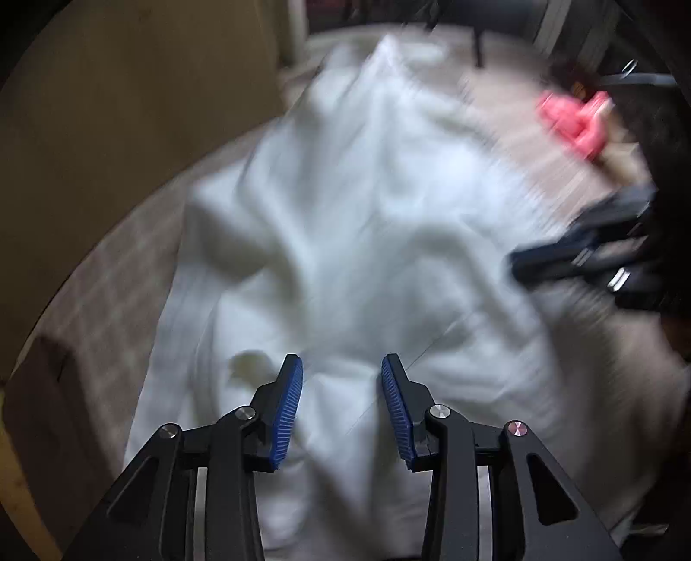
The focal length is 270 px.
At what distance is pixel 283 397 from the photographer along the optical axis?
0.083m

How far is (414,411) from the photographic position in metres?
0.075

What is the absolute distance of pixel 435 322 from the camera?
11.4cm

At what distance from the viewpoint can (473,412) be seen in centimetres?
10.0

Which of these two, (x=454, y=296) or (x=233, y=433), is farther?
(x=454, y=296)

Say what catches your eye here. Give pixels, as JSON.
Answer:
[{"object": "crumpled white garment", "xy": [367, 216]}, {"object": "tan board", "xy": [129, 108]}]

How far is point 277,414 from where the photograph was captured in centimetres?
7.4

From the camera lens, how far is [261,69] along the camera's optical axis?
0.135 meters

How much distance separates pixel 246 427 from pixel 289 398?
23 millimetres

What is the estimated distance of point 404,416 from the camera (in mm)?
76

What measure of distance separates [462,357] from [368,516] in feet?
0.285

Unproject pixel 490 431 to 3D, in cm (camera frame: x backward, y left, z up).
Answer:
(-6.5, -4.7, -4.5)

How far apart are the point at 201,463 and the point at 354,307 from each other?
3.55 inches

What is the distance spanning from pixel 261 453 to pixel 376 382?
0.062 metres

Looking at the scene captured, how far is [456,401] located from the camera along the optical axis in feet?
0.338

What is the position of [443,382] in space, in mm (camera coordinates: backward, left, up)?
(-106, -44, -41)

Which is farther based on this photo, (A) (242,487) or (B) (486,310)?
(B) (486,310)
